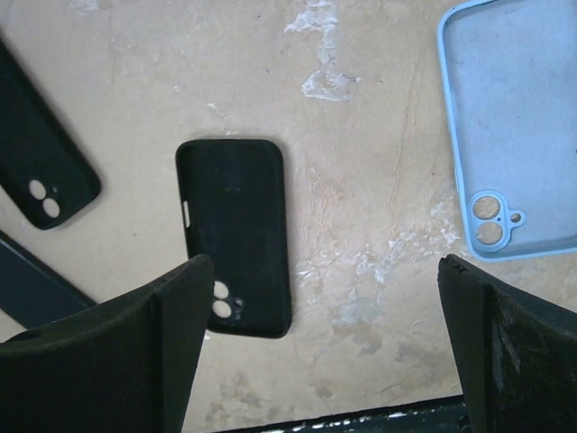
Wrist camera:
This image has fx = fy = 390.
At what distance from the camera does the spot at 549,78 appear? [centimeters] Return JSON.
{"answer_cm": 20.2}

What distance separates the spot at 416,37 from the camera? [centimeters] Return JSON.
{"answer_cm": 22.1}

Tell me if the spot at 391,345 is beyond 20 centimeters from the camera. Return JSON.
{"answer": true}

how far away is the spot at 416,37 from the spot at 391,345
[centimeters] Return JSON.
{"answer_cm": 21.2}

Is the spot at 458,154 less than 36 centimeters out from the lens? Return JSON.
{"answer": true}

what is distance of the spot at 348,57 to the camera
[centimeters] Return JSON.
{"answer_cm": 23.5}

